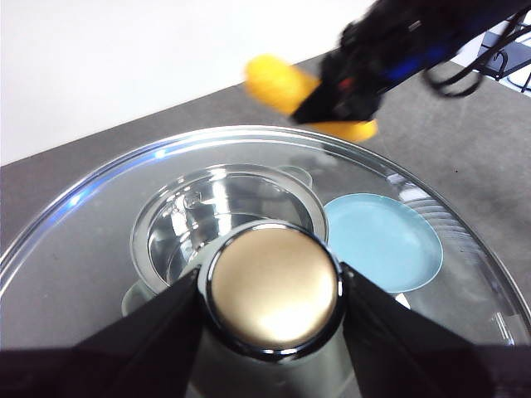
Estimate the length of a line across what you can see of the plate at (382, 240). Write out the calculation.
Actual span ≈ 20.0 cm
Opposite edges: (329, 202), (436, 276)
Span in pixels = √((436 - 329)² + (276 - 202)²) = 130 px
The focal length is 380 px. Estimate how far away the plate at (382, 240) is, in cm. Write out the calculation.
Depth = focal length · actual span / span in pixels = 380 · 20.0 / 130 = 58.5 cm
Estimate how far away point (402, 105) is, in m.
0.88
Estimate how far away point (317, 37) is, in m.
1.03
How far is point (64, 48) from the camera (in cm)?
68.4
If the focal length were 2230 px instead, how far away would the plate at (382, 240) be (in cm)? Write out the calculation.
Depth = focal length · actual span / span in pixels = 2230 · 20.0 / 130 = 343.1 cm
